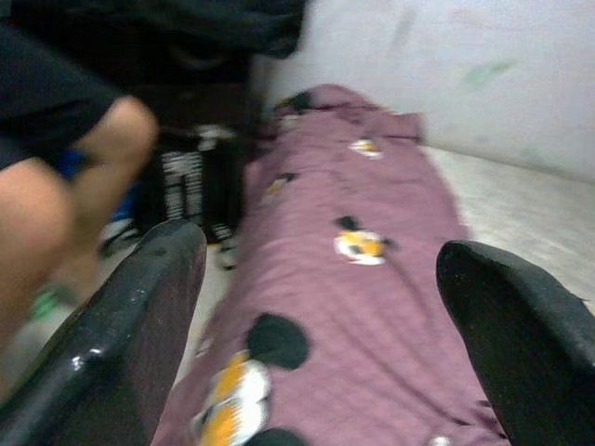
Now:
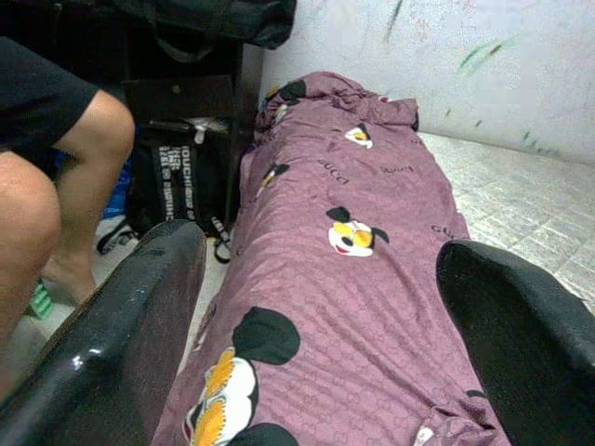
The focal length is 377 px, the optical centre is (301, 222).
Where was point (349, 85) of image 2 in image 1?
[355, 97]
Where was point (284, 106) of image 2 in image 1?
[291, 116]
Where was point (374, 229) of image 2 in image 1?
[382, 238]
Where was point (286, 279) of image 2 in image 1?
[296, 285]
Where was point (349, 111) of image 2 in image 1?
[355, 124]
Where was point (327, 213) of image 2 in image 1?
[336, 221]
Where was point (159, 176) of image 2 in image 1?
[163, 181]
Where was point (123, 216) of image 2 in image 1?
[129, 220]
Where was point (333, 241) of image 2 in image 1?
[342, 249]
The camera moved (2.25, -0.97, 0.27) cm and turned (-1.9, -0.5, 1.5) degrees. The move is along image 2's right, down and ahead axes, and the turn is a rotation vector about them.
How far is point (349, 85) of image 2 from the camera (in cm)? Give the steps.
Match in image 1: (355, 97)
Lens distortion: small
Corrected for the turn = (355, 97) rotated by (1.9, 0.5, -1.5) degrees = (356, 81)
Shift in x = 356 - 349 = 7 px, too small to triangulate
Depth ~ 124.7 cm
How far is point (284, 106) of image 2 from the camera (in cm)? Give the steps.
Match in image 1: (291, 116)
Lens distortion: small
Corrected for the turn = (291, 116) rotated by (1.9, 0.5, -1.5) degrees = (291, 103)
Shift in x = 291 - 284 = 7 px, too small to triangulate
Depth ~ 120.4 cm
